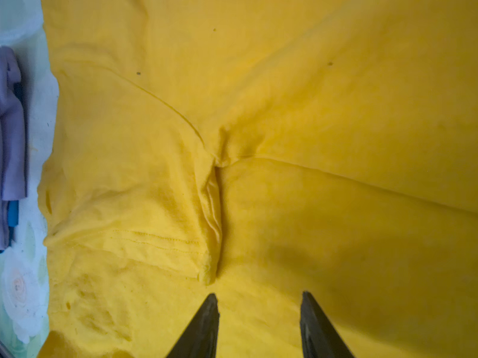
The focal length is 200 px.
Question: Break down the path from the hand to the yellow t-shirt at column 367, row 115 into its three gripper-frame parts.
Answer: Right 52 millimeters; up 74 millimeters; forward 37 millimeters.

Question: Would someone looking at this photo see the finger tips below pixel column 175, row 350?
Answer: No.

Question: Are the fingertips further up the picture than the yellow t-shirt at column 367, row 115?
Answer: No.

